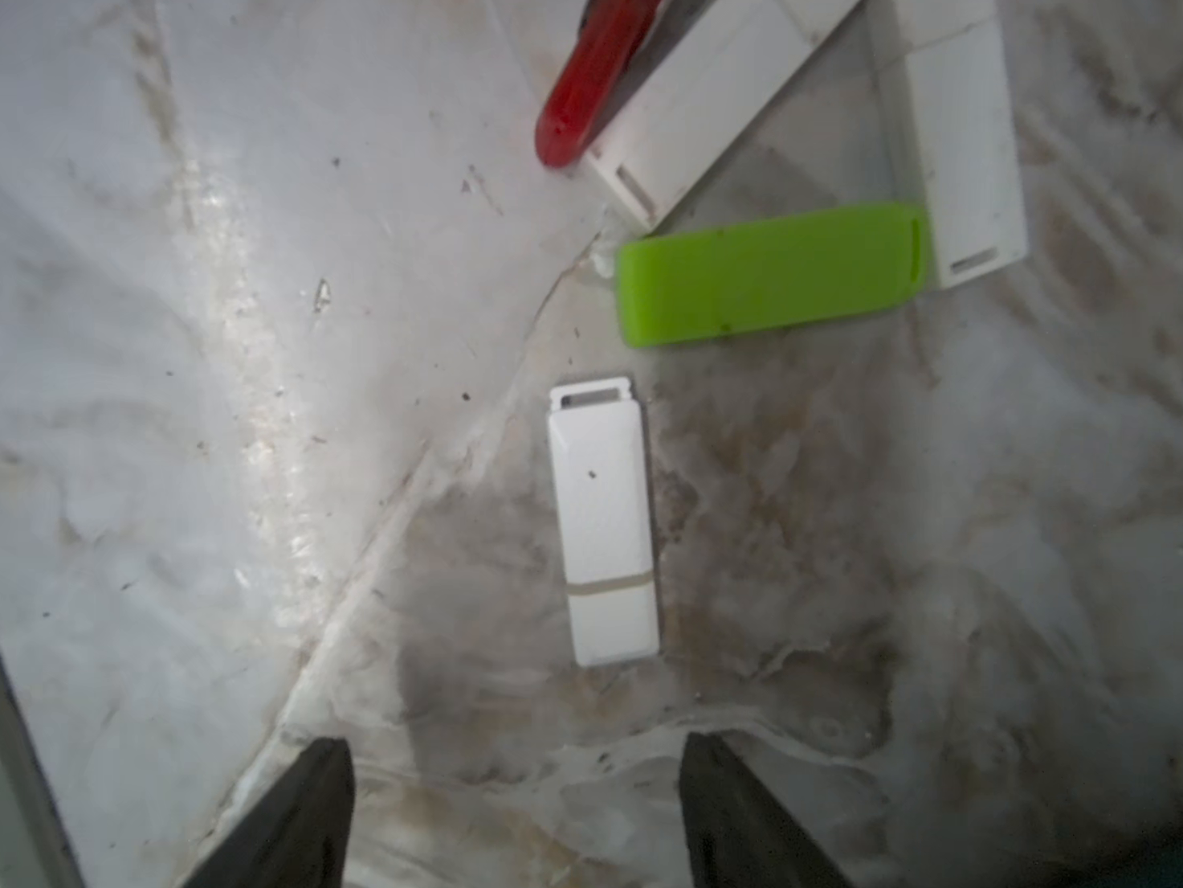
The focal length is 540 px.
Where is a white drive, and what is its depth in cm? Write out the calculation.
Pixel: (601, 529)
Edge pixels: (591, 381), (619, 662)
Size in pixels = sqrt((619 - 591)**2 + (662 - 381)**2) = 282 px
True size ~ 6.0 cm
Distance = focal length * true size / size in pixels = 540 * 6.0 / 282 = 11.5 cm
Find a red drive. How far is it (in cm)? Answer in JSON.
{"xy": [589, 87], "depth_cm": 8.3}
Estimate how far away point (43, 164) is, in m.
0.095
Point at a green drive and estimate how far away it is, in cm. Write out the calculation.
Pixel: (770, 273)
Edge pixels: (616, 298), (931, 248)
Size in pixels = sqrt((931 - 616)**2 + (298 - 248)**2) = 319 px
True size ~ 6.1 cm
Distance = focal length * true size / size in pixels = 540 * 6.1 / 319 = 10.3 cm
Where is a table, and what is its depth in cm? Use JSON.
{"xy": [94, 353], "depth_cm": 10.2}
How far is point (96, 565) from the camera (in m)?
0.109
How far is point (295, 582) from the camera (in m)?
0.113
